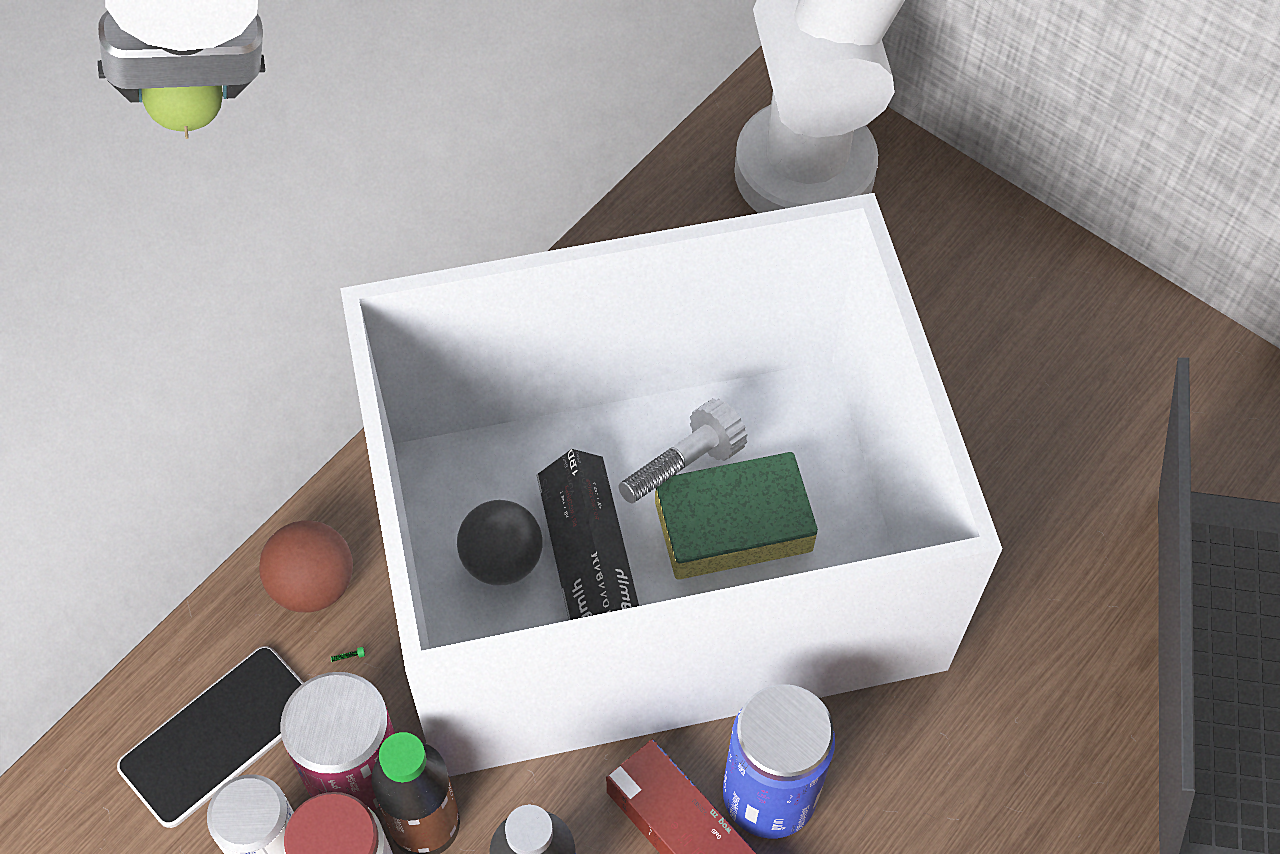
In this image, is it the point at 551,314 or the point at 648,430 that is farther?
the point at 648,430

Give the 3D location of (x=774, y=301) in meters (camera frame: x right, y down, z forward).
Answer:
(0.106, -0.099, 1.381)

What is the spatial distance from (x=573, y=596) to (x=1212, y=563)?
50.7cm

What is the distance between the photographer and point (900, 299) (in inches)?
49.42

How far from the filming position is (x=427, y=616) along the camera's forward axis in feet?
4.48

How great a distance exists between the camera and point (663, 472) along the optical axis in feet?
4.49

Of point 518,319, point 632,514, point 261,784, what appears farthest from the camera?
point 632,514

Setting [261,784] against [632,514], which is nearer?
[261,784]

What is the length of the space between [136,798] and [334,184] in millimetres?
1219

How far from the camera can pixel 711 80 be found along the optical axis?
2449 mm

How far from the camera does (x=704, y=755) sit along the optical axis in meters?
1.32

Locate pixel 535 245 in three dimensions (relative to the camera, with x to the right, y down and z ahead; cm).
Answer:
(-13.8, -24.0, 230.9)

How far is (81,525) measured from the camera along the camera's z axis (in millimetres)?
2101

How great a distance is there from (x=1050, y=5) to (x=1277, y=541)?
0.47 metres

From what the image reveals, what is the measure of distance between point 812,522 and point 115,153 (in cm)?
139.2

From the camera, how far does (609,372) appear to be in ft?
4.65

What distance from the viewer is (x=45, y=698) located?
6.542ft
